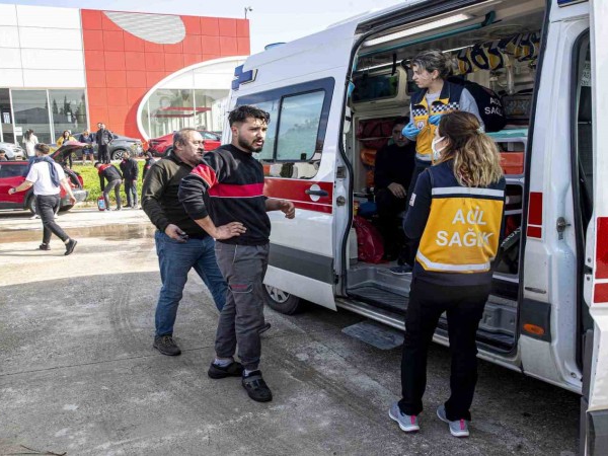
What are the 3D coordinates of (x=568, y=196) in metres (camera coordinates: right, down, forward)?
(1.26, -0.15, 2.56)

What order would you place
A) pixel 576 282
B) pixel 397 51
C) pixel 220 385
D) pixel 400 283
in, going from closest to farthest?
1. pixel 576 282
2. pixel 220 385
3. pixel 400 283
4. pixel 397 51

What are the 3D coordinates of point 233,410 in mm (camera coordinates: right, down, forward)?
(-447, 1155, 3273)

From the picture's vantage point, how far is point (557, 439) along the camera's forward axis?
292cm

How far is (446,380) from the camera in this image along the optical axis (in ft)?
12.0

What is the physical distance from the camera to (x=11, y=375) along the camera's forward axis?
3.77 m

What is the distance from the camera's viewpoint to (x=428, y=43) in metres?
4.97

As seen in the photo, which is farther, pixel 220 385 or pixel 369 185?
pixel 369 185

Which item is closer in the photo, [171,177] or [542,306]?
[542,306]

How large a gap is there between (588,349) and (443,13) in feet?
7.12

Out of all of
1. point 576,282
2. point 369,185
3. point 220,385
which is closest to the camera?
point 576,282

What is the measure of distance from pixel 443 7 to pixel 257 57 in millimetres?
2322

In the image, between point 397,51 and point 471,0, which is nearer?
point 471,0

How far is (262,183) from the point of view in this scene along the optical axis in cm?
339

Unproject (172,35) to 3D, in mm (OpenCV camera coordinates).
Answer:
(-7191, -10506, 28178)

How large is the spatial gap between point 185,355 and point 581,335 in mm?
2824

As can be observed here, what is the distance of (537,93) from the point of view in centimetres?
266

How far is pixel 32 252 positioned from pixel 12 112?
2081cm

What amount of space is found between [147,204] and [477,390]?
268cm

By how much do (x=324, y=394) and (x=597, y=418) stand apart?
69.7 inches

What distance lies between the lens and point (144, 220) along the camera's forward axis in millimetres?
12377

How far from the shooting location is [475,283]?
263 centimetres

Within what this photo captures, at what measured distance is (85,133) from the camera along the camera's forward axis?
68.0ft
